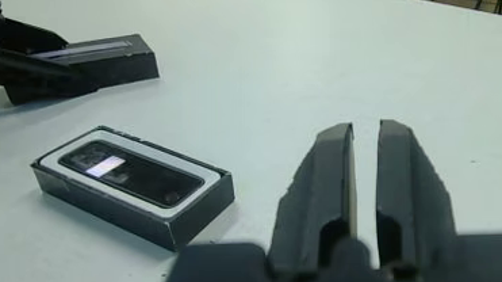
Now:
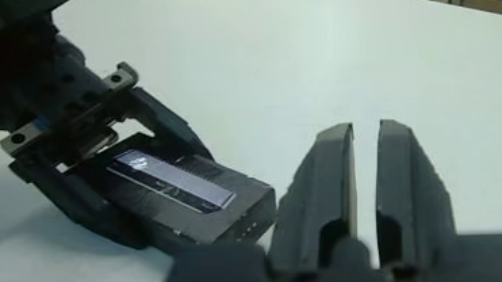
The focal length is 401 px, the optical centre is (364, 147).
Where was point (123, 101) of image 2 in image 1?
moved
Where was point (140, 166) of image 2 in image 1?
moved
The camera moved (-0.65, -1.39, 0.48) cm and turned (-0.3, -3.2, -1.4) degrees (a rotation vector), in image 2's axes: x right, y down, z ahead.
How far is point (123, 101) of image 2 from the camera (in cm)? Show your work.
Same point in image 1: it moved, so can't triangulate
Depth ≈ 23.8 cm
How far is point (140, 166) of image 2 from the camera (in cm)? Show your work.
Same point in image 1: it moved, so can't triangulate
Depth ≈ 23.5 cm
